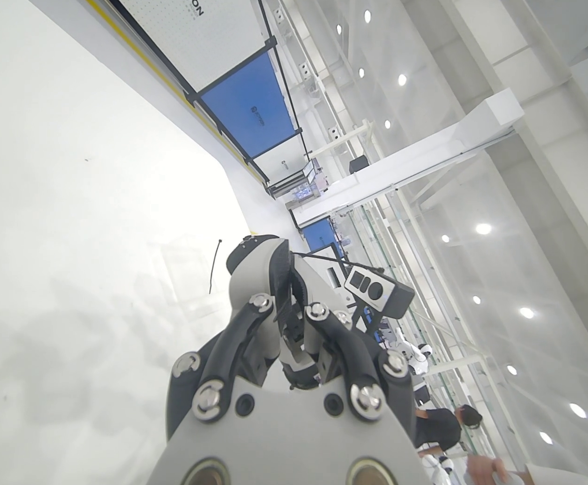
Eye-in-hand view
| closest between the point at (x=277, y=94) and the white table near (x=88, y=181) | the white table near (x=88, y=181) |
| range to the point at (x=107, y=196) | 0.25 m |
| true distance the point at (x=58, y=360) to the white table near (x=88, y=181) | 0.19 m |
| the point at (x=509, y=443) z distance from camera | 3.31 m |
